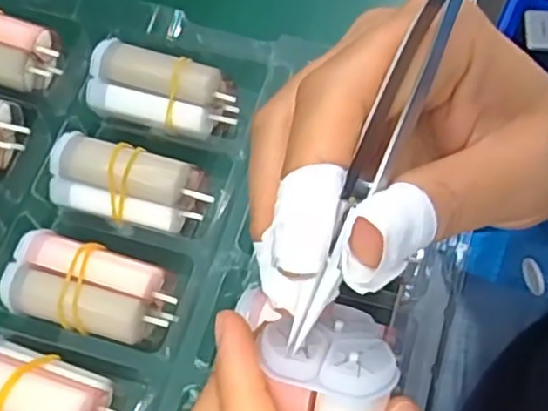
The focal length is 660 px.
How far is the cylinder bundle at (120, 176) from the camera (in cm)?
29.9
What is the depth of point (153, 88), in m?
0.305
